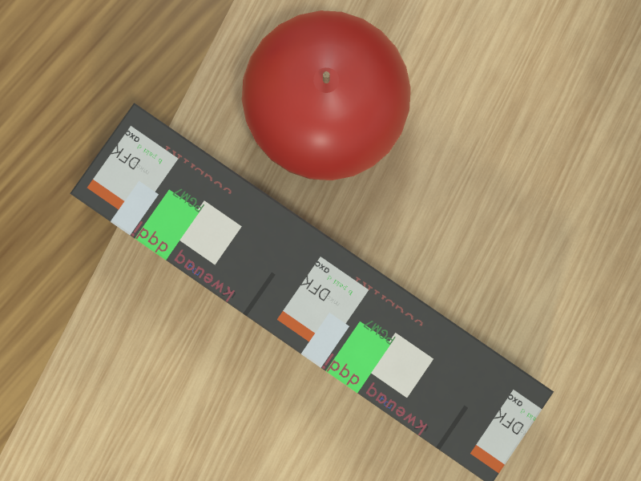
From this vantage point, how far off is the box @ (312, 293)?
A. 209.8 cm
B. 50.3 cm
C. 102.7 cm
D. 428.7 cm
B
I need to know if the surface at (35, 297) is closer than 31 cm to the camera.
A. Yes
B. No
B
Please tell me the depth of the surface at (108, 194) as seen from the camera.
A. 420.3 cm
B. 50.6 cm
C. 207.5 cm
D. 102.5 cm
B
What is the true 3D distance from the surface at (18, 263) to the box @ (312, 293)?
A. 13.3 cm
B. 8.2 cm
A
